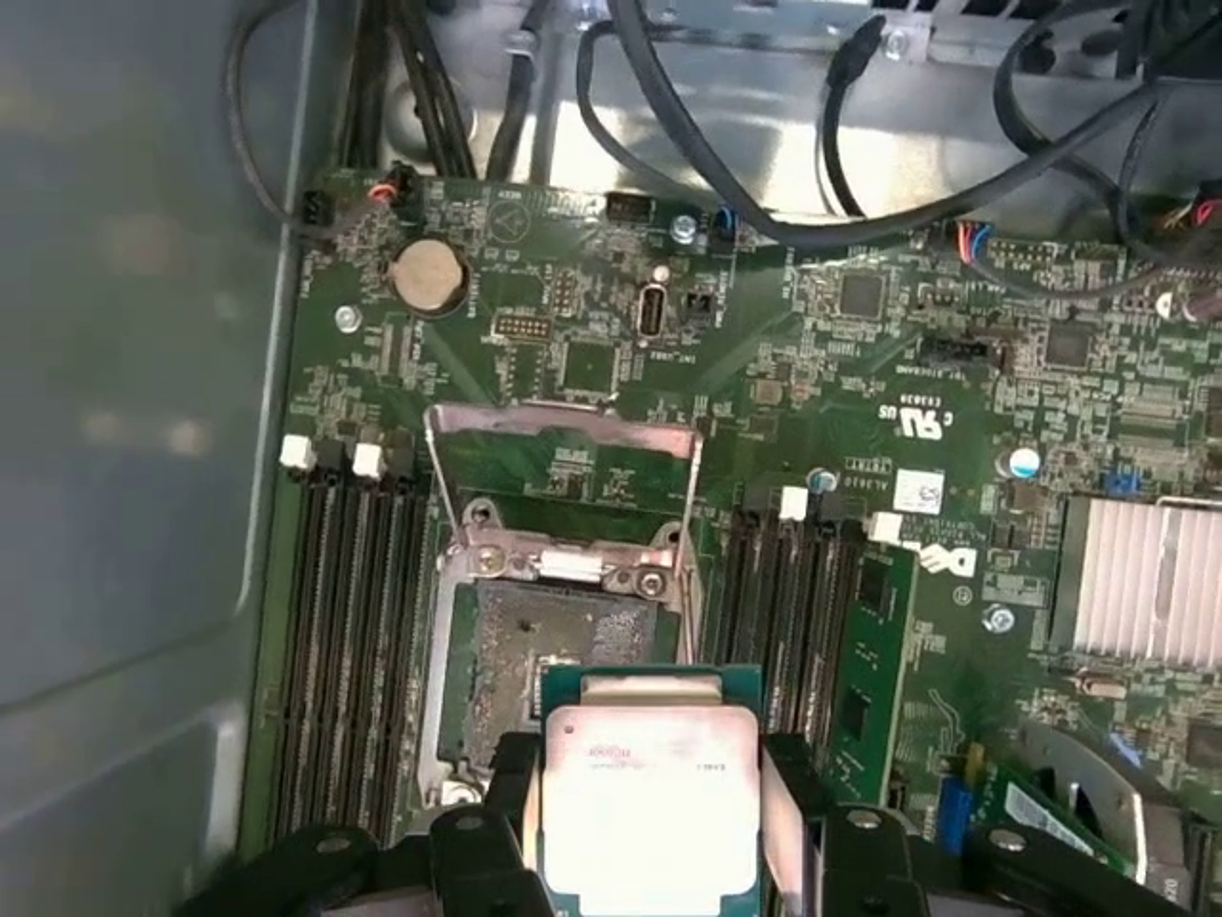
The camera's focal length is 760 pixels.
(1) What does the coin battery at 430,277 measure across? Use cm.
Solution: Somewhere near 2.2 cm.
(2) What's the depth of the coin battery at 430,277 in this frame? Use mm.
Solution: Close to 215 mm.
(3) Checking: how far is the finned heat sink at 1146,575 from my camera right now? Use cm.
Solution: Approximately 20.1 cm.
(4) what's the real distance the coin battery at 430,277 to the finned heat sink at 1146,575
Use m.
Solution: Roughly 0.212 m in a straight line.
